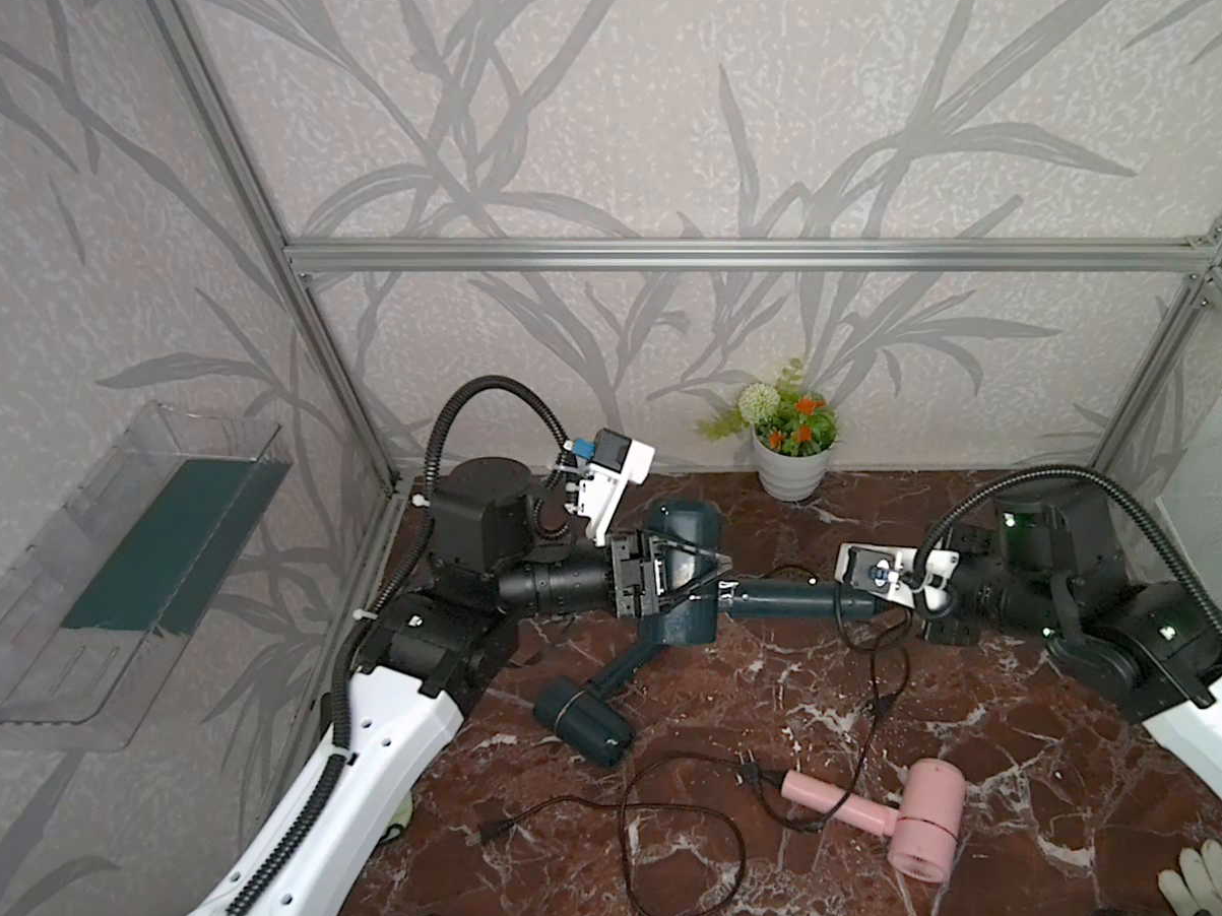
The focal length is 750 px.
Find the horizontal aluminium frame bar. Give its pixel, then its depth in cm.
(1160, 255), 96.6 cm
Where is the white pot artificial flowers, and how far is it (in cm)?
(793, 432), 107.7 cm
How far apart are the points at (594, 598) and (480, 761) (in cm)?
45.5
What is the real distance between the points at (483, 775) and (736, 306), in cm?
70.2
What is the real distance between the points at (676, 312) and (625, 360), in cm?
11.4
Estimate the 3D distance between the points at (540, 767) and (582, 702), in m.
0.097
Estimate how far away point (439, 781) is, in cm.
90.6
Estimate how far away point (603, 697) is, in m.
0.945
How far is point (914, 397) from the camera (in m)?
1.171
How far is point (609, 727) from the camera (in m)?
0.897
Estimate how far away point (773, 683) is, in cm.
98.9
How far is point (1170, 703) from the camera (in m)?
0.443
